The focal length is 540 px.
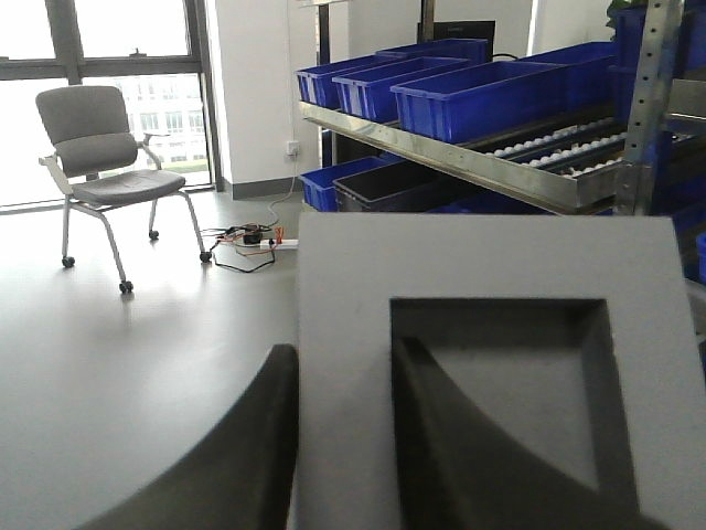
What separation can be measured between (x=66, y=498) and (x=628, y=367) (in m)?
1.632

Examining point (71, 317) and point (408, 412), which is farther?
point (71, 317)

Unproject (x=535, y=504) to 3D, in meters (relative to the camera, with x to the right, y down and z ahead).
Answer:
(0.023, 0.030, 0.064)

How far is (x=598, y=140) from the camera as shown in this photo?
5.258 ft

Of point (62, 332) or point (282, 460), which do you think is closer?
point (282, 460)

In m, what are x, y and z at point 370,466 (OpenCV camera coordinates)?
(0.006, 0.043, 0.107)

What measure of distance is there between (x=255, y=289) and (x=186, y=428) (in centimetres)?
92.4

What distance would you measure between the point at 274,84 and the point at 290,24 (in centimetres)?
39.4

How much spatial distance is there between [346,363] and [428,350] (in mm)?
20

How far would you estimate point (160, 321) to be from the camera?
2268mm

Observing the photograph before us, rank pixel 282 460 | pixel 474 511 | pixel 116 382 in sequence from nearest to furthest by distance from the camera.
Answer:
pixel 474 511 < pixel 282 460 < pixel 116 382

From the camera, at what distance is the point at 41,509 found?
138.1 centimetres

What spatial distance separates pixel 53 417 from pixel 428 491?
193.2 cm

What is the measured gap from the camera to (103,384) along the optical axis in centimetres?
187.5

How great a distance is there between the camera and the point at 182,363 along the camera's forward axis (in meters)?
1.982

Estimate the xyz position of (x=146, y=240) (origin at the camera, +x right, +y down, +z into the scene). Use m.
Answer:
(-1.103, -0.018, 3.122)

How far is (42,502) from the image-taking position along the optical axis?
4.593 feet

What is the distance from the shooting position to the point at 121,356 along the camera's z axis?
80.27 inches

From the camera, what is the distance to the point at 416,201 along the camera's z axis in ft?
7.323

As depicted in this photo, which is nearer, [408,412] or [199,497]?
[199,497]

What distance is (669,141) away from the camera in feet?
3.887

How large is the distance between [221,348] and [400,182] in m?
1.022

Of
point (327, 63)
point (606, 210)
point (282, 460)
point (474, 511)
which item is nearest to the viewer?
point (474, 511)
